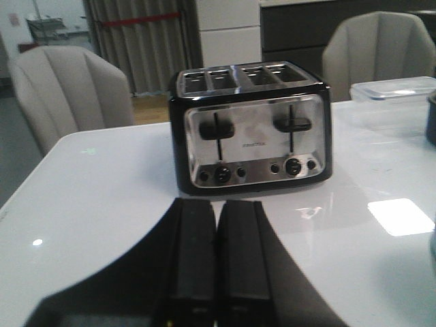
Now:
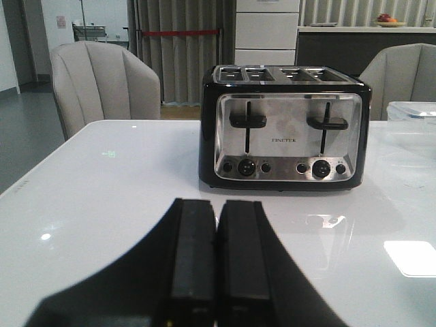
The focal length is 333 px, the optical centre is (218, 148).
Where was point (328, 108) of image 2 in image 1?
[292, 110]
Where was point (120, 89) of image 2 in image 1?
[88, 92]
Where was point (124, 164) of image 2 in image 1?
[102, 182]
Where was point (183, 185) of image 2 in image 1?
[164, 196]
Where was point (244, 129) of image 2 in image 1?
[214, 140]
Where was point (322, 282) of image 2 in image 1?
hidden
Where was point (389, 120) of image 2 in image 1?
[353, 101]
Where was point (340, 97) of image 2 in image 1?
[301, 99]
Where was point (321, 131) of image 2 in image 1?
[288, 133]
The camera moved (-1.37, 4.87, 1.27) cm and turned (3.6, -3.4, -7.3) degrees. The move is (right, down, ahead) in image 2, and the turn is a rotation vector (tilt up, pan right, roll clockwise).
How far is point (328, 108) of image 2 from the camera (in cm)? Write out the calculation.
Match in image 1: (292, 110)
Lens distortion: small
Corrected for the turn = (292, 110) rotated by (-3.6, 3.4, 7.3) degrees = (316, 142)
Parallax in y = 142 - 108 = 34 px
Pixels from centre = 142 - 148 = -6 px
Depth = (focal length × move down - pixels from centre × move ahead) / parallax = (333 × 4.87 - (-6) × 1.27) / 34 = (1621.71 - (-7.62)) / 34 = 1629.33 / 34 = 47.9 cm
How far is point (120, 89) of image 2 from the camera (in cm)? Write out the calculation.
Match in image 1: (88, 92)
Lens distortion: small
Corrected for the turn = (88, 92) rotated by (-3.6, 3.4, 7.3) degrees = (118, 100)
Parallax in y = 100 - 89 = 11 px
Pixels from centre = 100 - 148 = -48 px
Depth = (focal length × move down - pixels from centre × move ahead) / parallax = (333 × 4.87 - (-48) × 1.27) / 11 = (1621.71 - (-60.96)) / 11 = 1682.67 / 11 = 153.0 cm
